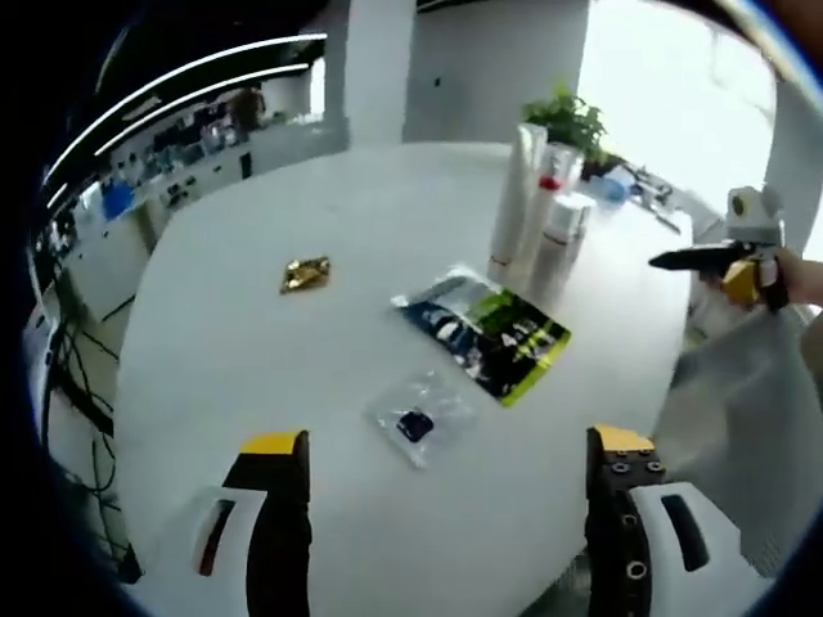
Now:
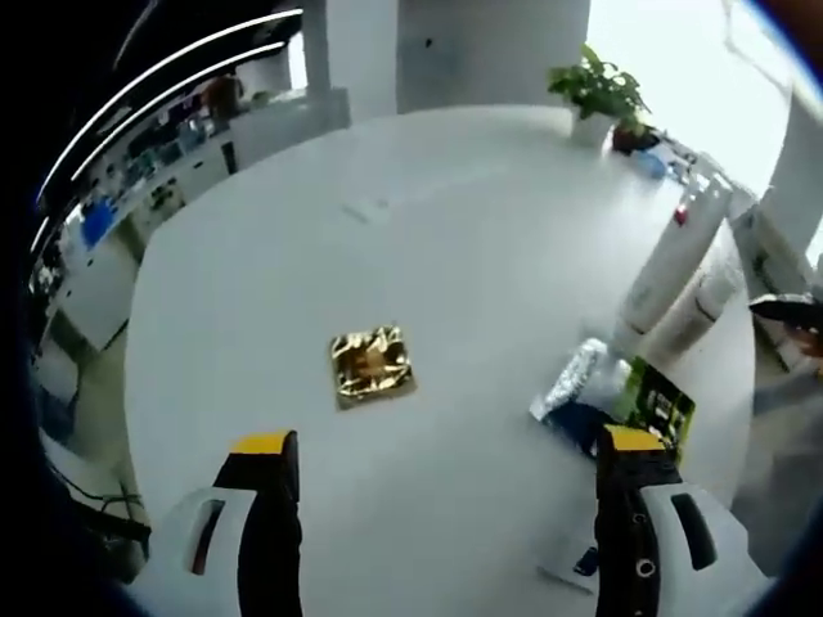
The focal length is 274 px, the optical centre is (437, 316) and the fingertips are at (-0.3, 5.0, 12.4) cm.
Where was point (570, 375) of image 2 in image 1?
[433, 288]
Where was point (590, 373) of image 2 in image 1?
[451, 288]
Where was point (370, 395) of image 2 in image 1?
[301, 287]
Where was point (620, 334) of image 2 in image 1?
[490, 271]
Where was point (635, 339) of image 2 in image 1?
[498, 271]
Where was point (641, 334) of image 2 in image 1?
[503, 266]
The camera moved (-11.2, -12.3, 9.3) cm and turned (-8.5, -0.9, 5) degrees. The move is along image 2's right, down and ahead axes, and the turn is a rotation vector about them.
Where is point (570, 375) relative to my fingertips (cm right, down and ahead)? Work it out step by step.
Same point in image 1: (433, 288)
Lens distortion: too large to triangulate
Depth ≈ 20.2 cm
Right of the camera ≈ 10.8 cm
Down from the camera ≈ 4.9 cm
From the fingertips = (right, down, depth) - fingertips = (10.8, 4.9, 20.2) - (-0.3, 5.0, 12.4) = (11.1, -0.1, 7.8) cm
Between the fingers? no
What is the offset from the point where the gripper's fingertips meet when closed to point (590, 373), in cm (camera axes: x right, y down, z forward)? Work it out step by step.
Same point in image 1: (451, 288)
Lens distortion: too large to triangulate
Depth ≈ 20.1 cm
Right of the camera ≈ 12.9 cm
Down from the camera ≈ 4.8 cm
From the fingertips = (right, down, depth) - fingertips = (12.9, 4.8, 20.1) - (-0.3, 5.0, 12.4) = (13.2, -0.2, 7.7) cm
Between the fingers? no
